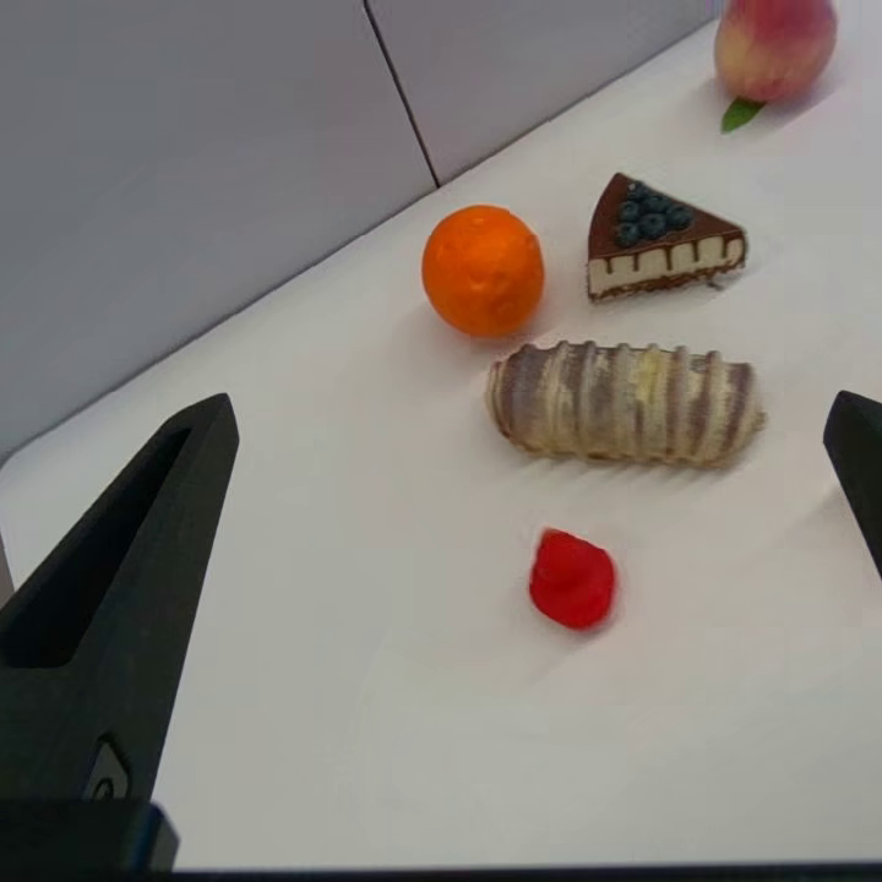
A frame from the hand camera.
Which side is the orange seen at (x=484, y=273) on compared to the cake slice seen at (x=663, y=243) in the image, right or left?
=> Left.
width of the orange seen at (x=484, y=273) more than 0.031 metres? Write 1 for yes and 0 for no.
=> 1
